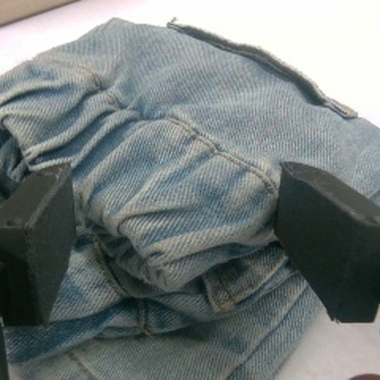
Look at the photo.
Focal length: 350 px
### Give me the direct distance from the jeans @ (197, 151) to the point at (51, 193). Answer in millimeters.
42 mm

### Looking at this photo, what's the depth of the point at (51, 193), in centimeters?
8.0 cm

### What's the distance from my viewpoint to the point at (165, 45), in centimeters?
13.0 cm

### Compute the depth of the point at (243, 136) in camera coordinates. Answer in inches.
4.2 in

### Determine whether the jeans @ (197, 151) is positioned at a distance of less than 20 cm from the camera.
yep

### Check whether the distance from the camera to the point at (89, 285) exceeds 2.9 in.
yep

